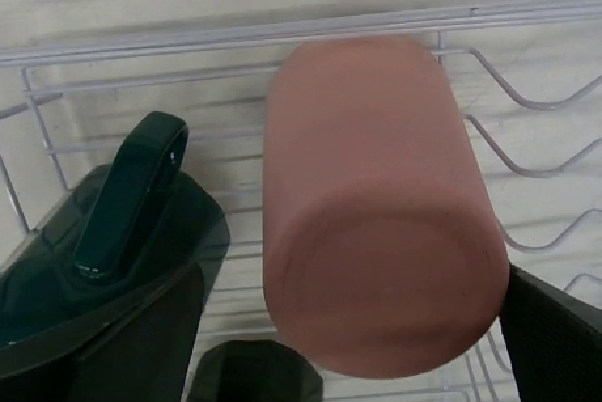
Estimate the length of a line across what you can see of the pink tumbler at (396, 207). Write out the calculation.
Physical size ≈ 5.5 cm
Edge pixels: (265, 209), (490, 206)
Size in pixels = √((490 − 265)² + (209 − 206)²) = 225 px
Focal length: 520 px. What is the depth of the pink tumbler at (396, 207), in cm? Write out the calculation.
Distance from the camera = focal length × physical size / size in pixels = 520 × 5.5 / 225 = 12.7 cm
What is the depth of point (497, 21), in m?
0.250
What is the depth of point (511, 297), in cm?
12.9
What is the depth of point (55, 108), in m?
0.260
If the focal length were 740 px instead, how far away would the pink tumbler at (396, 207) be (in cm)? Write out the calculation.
Distance from the camera = focal length × physical size / size in pixels = 740 × 5.5 / 225 = 18.1 cm
